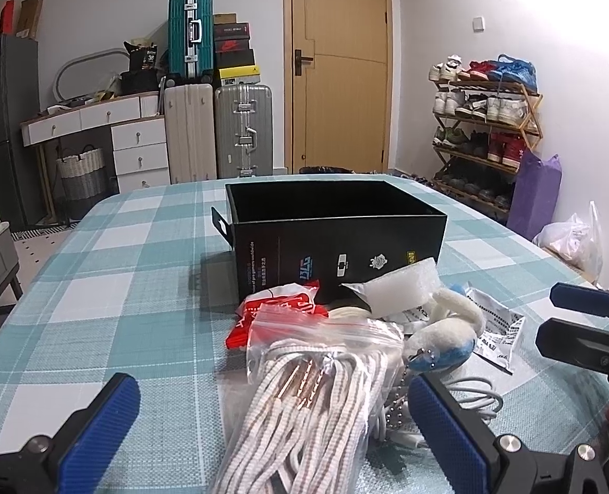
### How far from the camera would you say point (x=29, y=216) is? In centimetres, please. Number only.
158.6

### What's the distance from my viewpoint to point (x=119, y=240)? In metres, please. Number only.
0.360

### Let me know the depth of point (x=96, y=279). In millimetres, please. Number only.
271

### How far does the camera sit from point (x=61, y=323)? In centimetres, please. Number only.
20.5

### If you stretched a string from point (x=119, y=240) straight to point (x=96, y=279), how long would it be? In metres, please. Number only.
0.102

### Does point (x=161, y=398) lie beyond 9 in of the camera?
No.

